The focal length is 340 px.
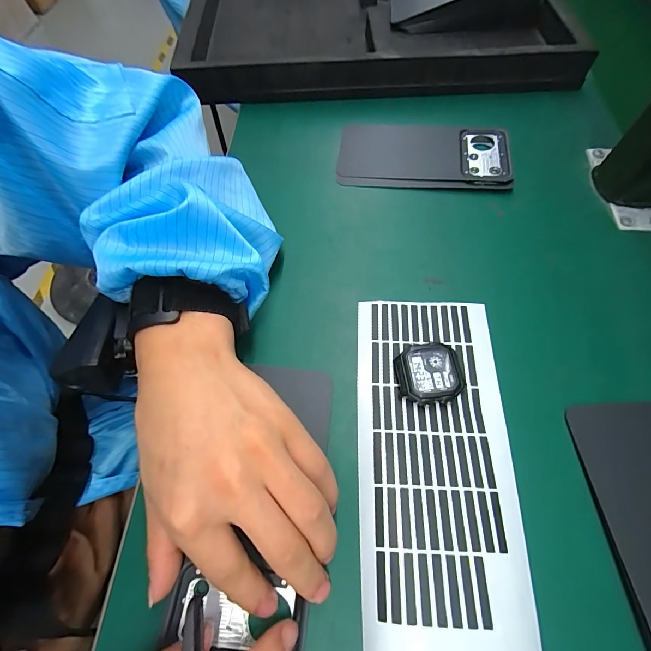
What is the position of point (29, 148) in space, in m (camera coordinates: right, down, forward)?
(-0.173, -0.103, 0.207)

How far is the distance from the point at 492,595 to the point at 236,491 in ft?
0.457

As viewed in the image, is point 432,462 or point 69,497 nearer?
point 432,462

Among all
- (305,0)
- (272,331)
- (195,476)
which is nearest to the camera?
(195,476)

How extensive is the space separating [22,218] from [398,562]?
0.952ft

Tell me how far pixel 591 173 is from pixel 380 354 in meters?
0.272

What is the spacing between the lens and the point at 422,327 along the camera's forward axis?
24.6cm

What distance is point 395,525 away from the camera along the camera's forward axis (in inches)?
7.15

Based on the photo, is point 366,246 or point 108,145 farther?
point 366,246

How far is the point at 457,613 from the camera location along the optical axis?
0.524 feet

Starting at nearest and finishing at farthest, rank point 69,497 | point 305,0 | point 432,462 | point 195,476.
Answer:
point 195,476 → point 432,462 → point 69,497 → point 305,0

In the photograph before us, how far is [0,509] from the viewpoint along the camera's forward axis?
7.35 inches

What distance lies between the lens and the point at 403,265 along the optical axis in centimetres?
27.3

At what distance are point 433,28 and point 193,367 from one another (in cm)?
48.8

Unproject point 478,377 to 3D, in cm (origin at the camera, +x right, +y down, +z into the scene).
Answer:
(10.4, 3.6, 22.3)

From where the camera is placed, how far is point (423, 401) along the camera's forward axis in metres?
0.210

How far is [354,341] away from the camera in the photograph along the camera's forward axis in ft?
0.800

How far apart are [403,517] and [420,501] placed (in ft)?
0.043

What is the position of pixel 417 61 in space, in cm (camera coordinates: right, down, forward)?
(9.4, -26.4, 34.4)

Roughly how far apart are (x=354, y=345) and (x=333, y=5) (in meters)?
0.502

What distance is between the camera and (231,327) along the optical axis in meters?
0.208

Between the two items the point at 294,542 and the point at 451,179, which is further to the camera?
the point at 451,179

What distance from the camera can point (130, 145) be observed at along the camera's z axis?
22.4 centimetres
